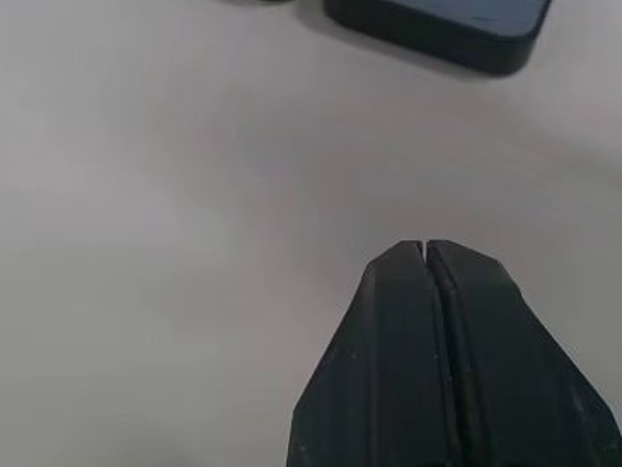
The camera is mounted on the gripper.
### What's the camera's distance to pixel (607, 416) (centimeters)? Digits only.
6.4

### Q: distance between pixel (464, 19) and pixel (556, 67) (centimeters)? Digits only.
4.2

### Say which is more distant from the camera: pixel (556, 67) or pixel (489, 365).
pixel (556, 67)

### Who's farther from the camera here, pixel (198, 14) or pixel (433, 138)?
pixel (198, 14)

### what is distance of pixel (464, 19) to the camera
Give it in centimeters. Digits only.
21.8

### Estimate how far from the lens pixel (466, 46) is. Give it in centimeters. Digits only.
22.2

